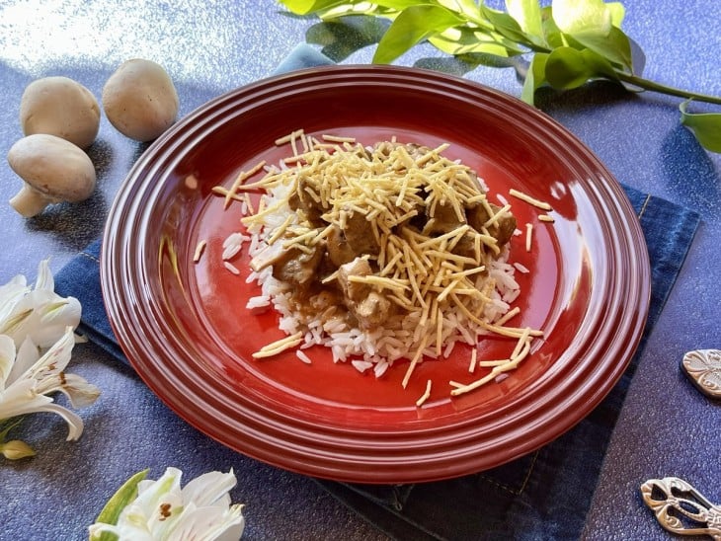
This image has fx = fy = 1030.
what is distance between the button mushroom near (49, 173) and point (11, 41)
My estimate is 19.0 centimetres.
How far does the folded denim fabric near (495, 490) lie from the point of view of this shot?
Approximately 46.0 centimetres.
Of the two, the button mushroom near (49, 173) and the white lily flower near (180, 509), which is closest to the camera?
The nearer one is the white lily flower.
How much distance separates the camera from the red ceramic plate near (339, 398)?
47.7 centimetres, roughly.
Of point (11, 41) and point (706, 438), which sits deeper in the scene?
Point (11, 41) is further away.
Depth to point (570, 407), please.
45.5 centimetres from the camera.
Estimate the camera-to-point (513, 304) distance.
About 51.9 centimetres from the camera.
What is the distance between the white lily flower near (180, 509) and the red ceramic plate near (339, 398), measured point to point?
I'd say 9.6 centimetres.
